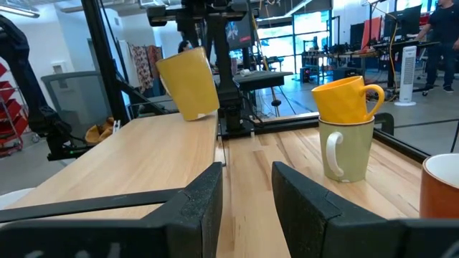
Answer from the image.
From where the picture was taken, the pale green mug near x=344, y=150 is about 418 millimetres away.
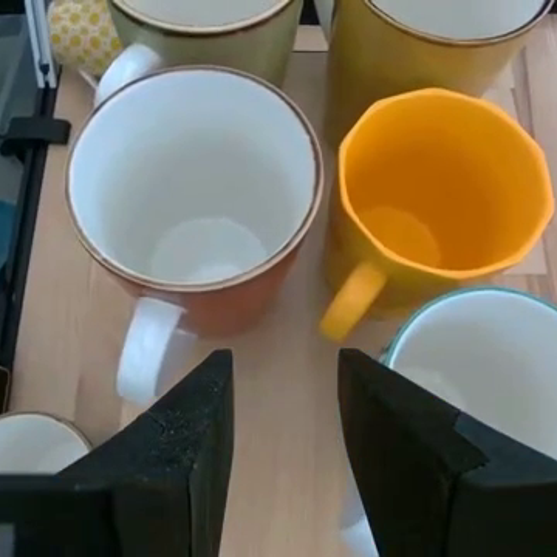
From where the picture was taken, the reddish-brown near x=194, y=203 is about 264 millimetres away.
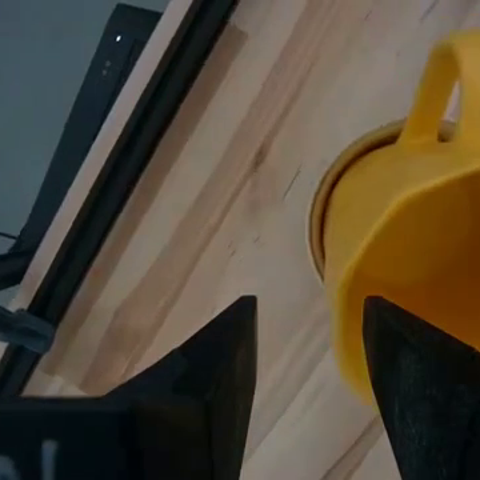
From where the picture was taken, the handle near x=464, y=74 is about 117 millimetres away.
